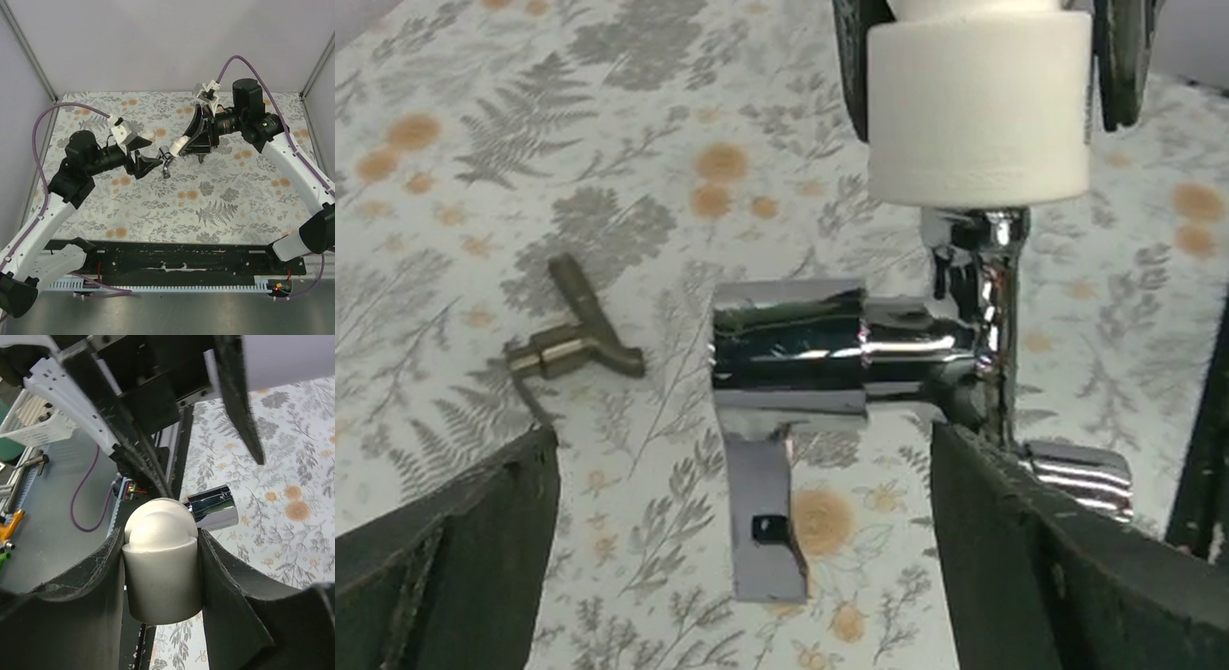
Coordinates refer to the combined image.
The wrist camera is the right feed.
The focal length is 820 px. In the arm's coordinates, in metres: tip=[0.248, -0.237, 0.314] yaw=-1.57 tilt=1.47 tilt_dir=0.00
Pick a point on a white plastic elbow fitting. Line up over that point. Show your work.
White plastic elbow fitting: at (985, 41)
Where the gripper would land: (742, 475)
Gap right in the image ≈ 0.038 m
Gap up in the image ≈ 0.039 m
Image right, in the arm's axes = (cos(yaw), sin(yaw)) = (cos(-1.57), sin(-1.57)) = (0.001, -1.000)
Image up, in the arm's axes = (-sin(yaw), cos(yaw)) = (1.000, 0.001)
Move = gap right · image right + gap up · image up = 0.038 · (0.001, -1.000) + 0.039 · (1.000, 0.001) = (0.039, -0.038) m
New position = tip + move = (0.248, -0.237) + (0.039, -0.038) = (0.287, -0.275) m
Length of the move = √(0.039² + (-0.038)²) = 0.054 m
Lined up already (within 0.02 m)? 0.054 ≥ 0.02, so no
